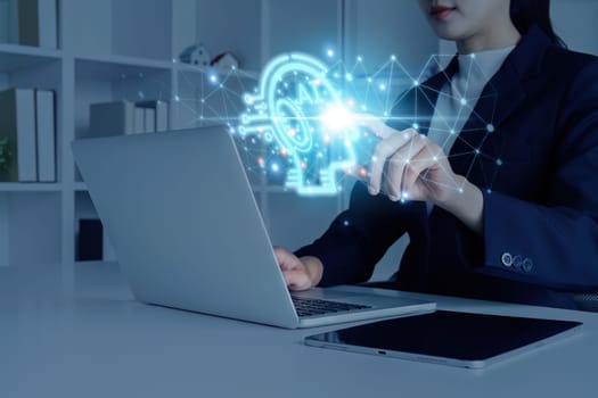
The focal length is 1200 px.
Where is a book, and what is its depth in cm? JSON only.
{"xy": [46, 134], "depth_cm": 273.5}
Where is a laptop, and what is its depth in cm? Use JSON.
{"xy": [205, 232], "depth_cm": 121.0}
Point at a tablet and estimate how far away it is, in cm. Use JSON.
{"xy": [448, 338], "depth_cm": 110.2}
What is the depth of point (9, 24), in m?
2.88
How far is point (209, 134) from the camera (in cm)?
113.6
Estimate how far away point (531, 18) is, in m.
1.78
